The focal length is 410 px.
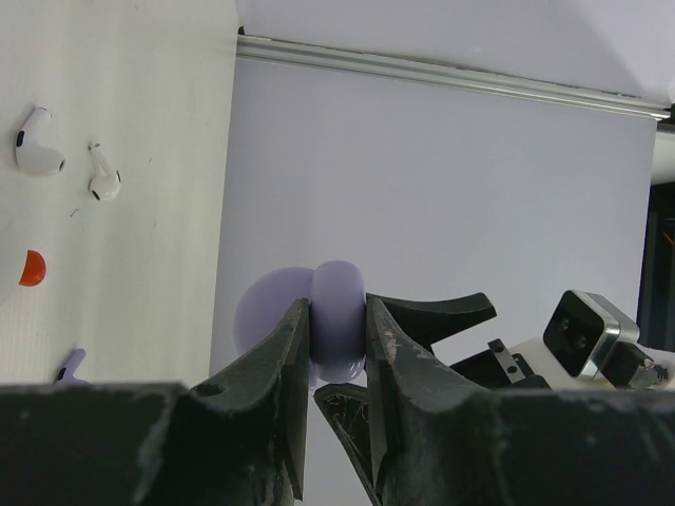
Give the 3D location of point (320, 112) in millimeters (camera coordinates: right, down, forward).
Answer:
(-46, -272, 801)

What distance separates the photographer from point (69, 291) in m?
0.22

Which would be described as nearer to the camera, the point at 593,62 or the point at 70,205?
the point at 70,205

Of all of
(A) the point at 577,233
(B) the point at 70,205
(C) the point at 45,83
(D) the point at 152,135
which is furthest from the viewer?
(A) the point at 577,233

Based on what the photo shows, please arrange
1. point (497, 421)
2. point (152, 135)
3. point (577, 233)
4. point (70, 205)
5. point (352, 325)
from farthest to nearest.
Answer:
point (577, 233) → point (152, 135) → point (70, 205) → point (352, 325) → point (497, 421)

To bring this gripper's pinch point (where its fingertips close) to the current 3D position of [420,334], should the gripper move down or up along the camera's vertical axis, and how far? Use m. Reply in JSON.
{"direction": "down", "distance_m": 0.037}

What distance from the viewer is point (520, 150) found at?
2.810 feet

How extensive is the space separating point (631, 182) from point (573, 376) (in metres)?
0.86

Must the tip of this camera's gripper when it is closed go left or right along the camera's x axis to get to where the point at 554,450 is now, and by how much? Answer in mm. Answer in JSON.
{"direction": "right", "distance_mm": 19}

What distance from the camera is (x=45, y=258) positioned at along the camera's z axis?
0.20m

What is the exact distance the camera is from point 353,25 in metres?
0.71

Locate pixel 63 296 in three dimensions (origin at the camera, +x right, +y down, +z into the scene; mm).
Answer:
(-148, 24, 215)

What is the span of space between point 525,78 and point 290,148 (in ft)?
1.65

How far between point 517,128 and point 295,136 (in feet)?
1.51

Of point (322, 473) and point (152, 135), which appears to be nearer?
point (152, 135)

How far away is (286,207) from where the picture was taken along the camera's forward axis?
2.604 ft

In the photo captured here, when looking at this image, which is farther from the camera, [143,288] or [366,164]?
[366,164]

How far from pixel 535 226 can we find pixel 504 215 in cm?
7.3

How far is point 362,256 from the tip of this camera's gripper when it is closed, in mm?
668

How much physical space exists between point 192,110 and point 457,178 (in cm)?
55.5

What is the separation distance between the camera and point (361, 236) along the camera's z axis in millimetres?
815

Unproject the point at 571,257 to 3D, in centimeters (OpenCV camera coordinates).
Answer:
(48.9, 1.2, 87.9)

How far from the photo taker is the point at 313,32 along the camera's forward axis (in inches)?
29.30

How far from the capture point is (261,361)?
0.295 ft

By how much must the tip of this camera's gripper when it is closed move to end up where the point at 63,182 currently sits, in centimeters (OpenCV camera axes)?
(-13.9, -5.4, 5.7)

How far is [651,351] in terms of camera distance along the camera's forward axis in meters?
0.22

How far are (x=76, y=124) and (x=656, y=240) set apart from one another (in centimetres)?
278.1
